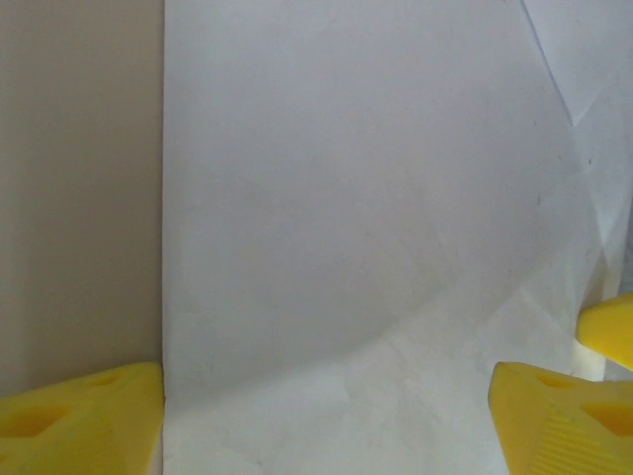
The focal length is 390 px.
quick q: the spot at (x=449, y=196) under 74mm from the cam?
A: Yes B: No
B
The spot at (x=556, y=330) closer than 100mm to the lens?
A: No B: Yes
A
Camera-to-spot at (x=376, y=266) range?
A: 404mm B: 179mm C: 120mm D: 269mm
C
What depth would a depth sensor at the camera report for the spot at (x=358, y=295)?
A: 339mm B: 576mm C: 118mm D: 200mm
C
Say the depth of the spot at (x=100, y=52).
A: 79mm B: 166mm
A
The spot at (x=135, y=315) — depth?
A: 175mm B: 23mm C: 89mm D: 46mm
C
What's the z-distance of the spot at (x=591, y=340) from the camera?
A: 83mm B: 179mm
B
Estimate the real-world distance between the spot at (x=376, y=266) and the spot at (x=591, y=340).
A: 210mm B: 130mm
B
